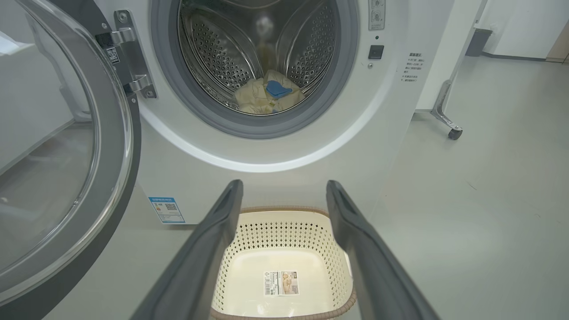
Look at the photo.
**Distance from camera to the open door at (58, 169): does it exceed 10 cm? True or false?**
True

**Please tell me the depth of point (388, 117) as seen from the camera.**
About 41.0 cm

**Which is farther from the spot the photo was taken from, point (92, 133) or point (518, 111)?**
Point (518, 111)

